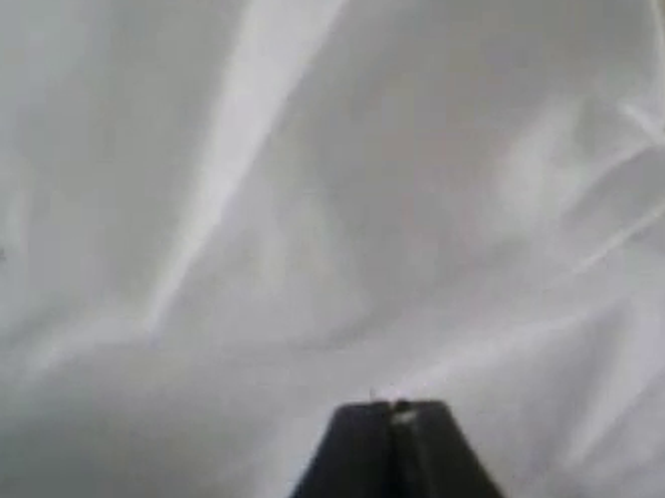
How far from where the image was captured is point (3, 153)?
13.8cm

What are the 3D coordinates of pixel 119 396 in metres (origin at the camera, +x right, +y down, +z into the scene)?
(-0.030, 0.021, 0.143)

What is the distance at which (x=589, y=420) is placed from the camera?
0.155 metres

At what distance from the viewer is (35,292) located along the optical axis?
0.140 meters

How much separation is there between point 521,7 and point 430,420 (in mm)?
70

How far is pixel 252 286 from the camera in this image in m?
0.144

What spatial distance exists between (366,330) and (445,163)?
0.028 m

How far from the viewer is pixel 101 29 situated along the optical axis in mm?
138

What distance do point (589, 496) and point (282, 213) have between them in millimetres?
66

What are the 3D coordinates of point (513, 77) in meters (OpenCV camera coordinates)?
(0.027, -0.026, 0.148)

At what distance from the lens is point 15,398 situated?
14.2 centimetres

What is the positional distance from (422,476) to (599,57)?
0.081 m

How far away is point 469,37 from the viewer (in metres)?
0.146

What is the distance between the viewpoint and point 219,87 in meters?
0.142

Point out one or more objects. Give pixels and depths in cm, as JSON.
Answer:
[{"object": "cloth", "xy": [141, 77], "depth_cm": 14.0}]
